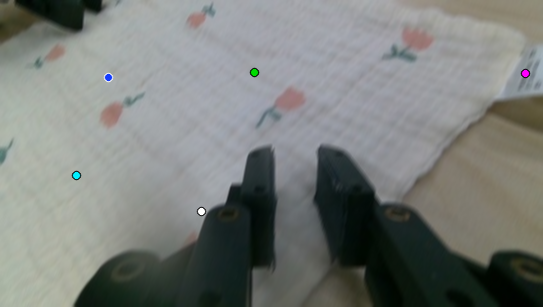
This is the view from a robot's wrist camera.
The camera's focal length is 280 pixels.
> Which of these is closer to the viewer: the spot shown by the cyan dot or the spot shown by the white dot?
The spot shown by the white dot.
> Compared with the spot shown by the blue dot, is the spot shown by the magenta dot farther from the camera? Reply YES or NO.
NO.
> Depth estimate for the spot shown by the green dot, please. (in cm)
~15.8 centimeters.
